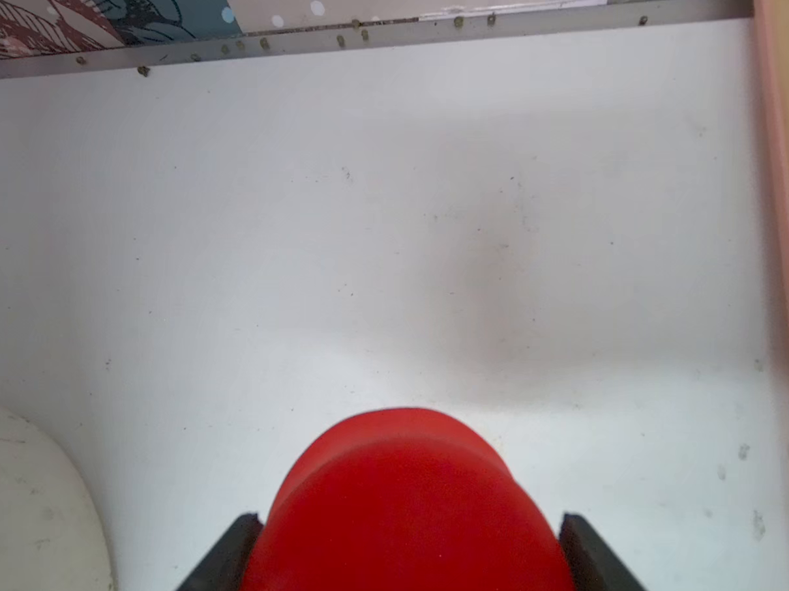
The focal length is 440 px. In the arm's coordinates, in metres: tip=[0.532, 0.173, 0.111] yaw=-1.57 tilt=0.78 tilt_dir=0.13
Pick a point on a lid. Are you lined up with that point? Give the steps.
Lid: at (390, 584)
Going straight down, the gripper lands at: (409, 537)
Error right in the image ≈ -0.001 m
Error up in the image ≈ -0.003 m
Image right, in the arm's axes = (cos(yaw), sin(yaw)) = (cos(-1.57), sin(-1.57)) = (0.001, -1.000)
Image up, in the arm's axes = (-sin(yaw), cos(yaw)) = (1.000, 0.001)
Move = error right × image right + error up × image up = -0.001 × (0.001, -1.000) + (-0.003) × (1.000, 0.001) = (-0.003, 0.001) m
New position = tip + move = (0.532, 0.173) + (-0.003, 0.001) = (0.529, 0.174) m
Distance to move = √((-0.003)² + 0.001²) = 0.003 m
Lined up (within 0.02 m)? 0.003 < 0.02, so yes
